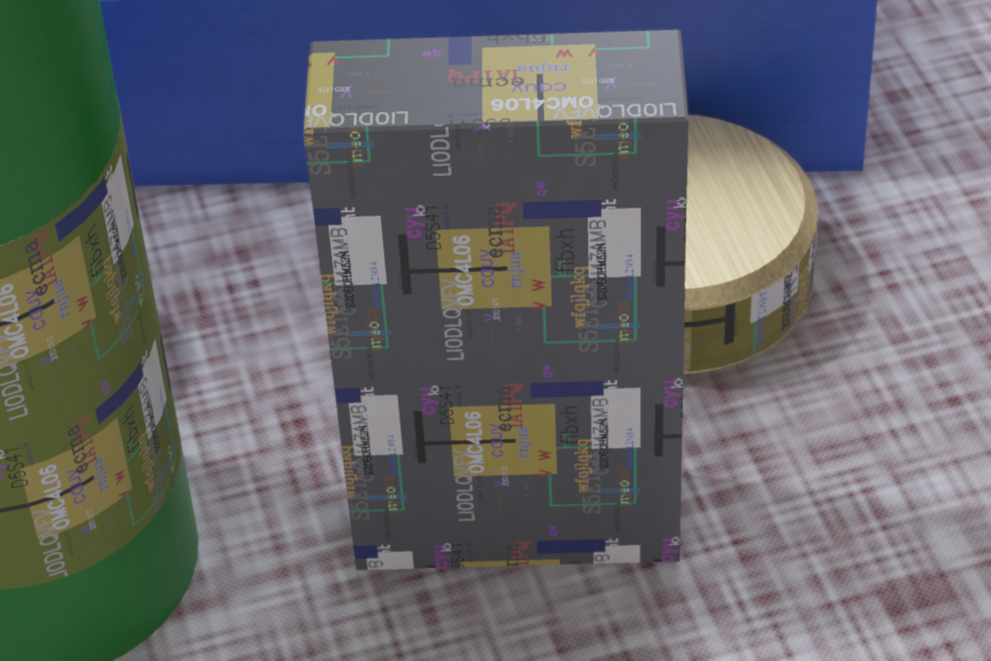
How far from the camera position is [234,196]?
0.819m

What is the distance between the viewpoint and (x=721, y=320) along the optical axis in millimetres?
737

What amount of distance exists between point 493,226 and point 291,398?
0.520 ft

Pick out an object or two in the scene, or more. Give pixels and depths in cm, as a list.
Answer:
- box (505, 292): 63.2 cm

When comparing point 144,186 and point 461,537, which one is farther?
point 144,186

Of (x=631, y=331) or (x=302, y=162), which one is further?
(x=302, y=162)

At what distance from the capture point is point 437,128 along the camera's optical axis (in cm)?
59.4

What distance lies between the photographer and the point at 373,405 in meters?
0.660

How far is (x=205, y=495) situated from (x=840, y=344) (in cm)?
19.3

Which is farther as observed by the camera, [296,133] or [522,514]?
[296,133]

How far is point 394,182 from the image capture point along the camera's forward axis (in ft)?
1.988

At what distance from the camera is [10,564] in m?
0.650

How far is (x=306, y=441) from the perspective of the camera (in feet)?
2.438

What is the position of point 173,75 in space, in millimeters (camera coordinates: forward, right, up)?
(792, -99, 79)

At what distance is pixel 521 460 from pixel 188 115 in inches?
7.61

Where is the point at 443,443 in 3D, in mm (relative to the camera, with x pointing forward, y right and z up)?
(671, -14, -30)

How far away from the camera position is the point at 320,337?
2.536ft

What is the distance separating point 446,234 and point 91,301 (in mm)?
86
